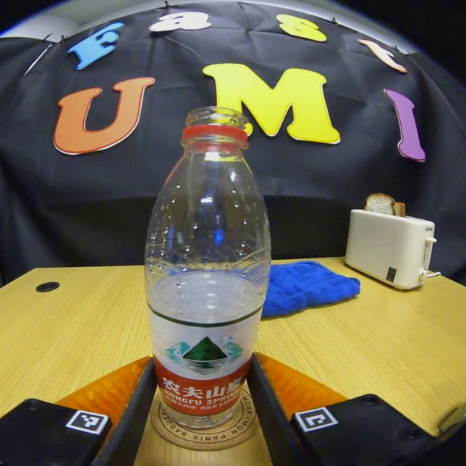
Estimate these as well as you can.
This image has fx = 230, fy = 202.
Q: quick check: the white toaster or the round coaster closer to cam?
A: The round coaster
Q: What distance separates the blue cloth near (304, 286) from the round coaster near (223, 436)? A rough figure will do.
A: 27 cm
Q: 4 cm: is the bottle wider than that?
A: Yes
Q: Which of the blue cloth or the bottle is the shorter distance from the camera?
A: The bottle
